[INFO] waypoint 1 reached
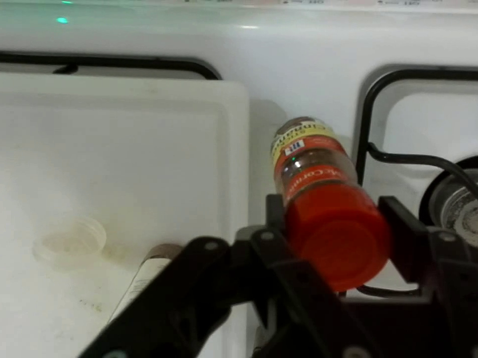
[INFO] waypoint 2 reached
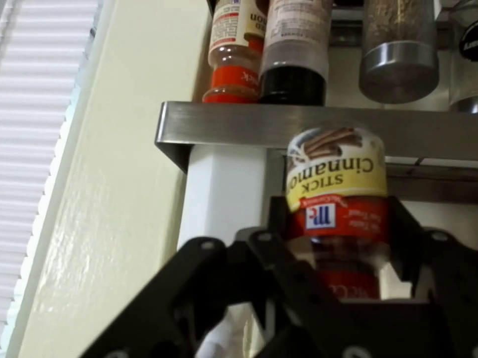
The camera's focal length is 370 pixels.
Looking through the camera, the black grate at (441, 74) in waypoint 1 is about 243 millimetres away.
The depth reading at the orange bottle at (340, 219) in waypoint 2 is 136 millimetres.
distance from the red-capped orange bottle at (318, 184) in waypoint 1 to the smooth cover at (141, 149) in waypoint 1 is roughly 147 millimetres
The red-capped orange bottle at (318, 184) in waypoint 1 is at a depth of 155 millimetres.
